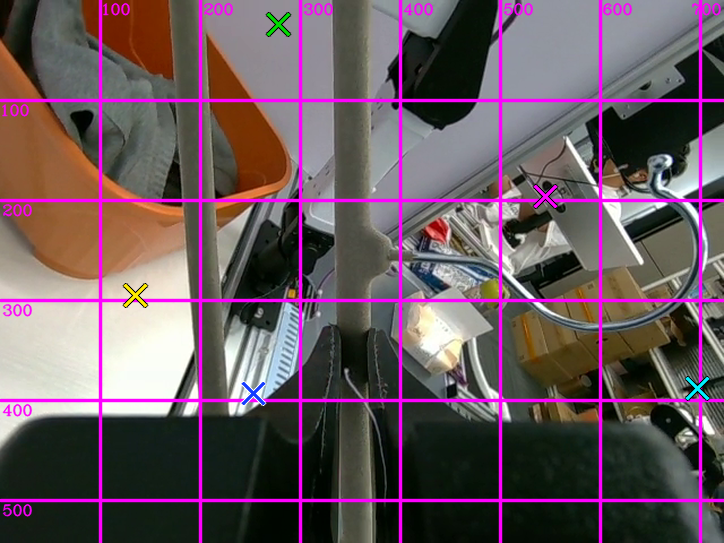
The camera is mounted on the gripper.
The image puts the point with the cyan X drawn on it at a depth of 3765 mm.
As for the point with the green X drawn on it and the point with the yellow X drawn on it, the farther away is the point with the green X drawn on it.
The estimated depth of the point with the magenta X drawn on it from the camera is 1064 mm.
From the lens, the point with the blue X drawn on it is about 548 mm away.
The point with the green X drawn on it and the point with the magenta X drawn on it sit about 712 mm from each other.
